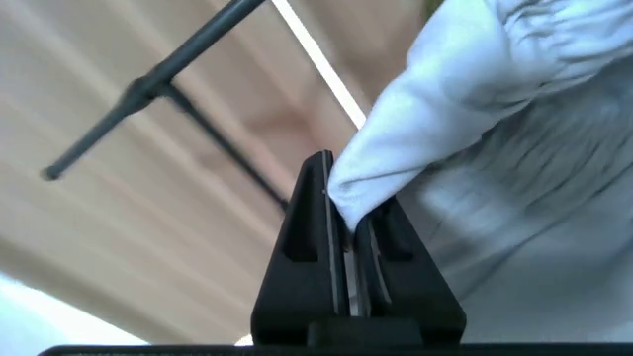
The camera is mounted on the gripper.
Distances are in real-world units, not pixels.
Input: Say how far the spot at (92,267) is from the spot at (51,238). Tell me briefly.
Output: Roughly 16.1 cm.
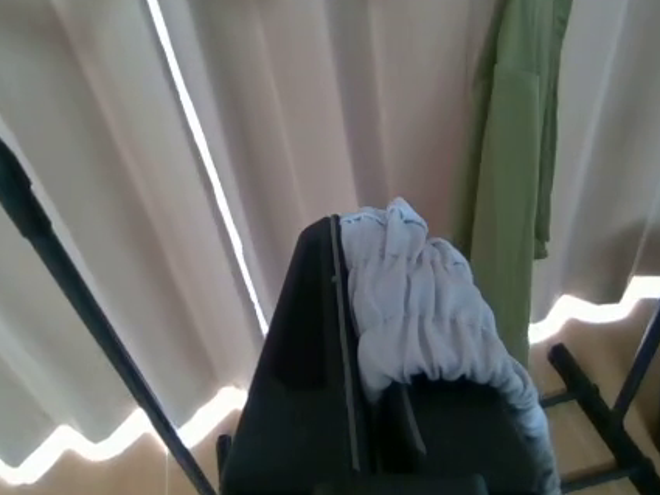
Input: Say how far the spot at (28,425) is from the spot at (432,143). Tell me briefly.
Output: Roughly 101.3 cm.
